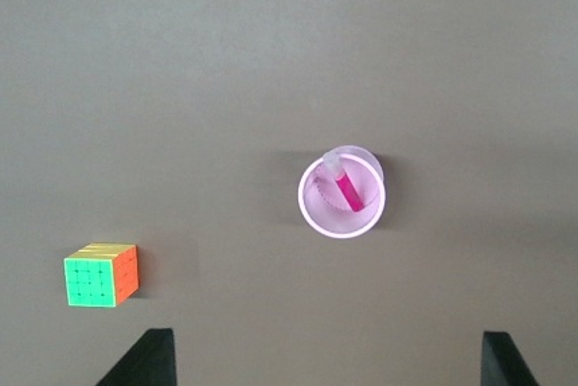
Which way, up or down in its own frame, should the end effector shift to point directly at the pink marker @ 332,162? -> In the end effector's frame, pointing straight at the pink marker @ 332,162 requires the gripper to move up.
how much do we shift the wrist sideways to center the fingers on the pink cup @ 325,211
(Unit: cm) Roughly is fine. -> In the left-right direction, the pink cup @ 325,211 is displaced from the claw by 3 cm left.
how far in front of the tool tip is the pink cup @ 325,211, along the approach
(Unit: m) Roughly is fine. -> The along-axis distance from the fingertips to the pink cup @ 325,211 works out to 0.43 m.
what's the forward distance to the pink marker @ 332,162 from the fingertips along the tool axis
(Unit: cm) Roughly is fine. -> To be level with the pink marker @ 332,162, the gripper must still advance 37 cm.
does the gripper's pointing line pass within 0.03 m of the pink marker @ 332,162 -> No
